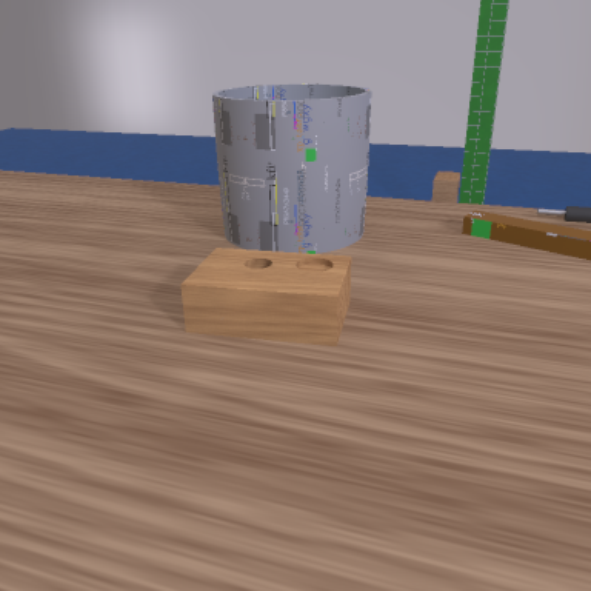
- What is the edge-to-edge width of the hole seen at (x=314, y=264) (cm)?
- 1.7 centimetres
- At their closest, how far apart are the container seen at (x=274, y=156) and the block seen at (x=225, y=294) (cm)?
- 5.5 centimetres
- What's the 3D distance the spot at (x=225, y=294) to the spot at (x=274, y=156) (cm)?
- 10.6 centimetres
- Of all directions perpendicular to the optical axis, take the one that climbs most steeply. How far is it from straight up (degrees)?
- 25°
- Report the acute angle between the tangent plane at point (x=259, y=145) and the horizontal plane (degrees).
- 90°
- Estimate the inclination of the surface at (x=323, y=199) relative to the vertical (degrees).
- 1°
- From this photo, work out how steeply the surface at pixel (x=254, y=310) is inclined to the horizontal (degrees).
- 90°
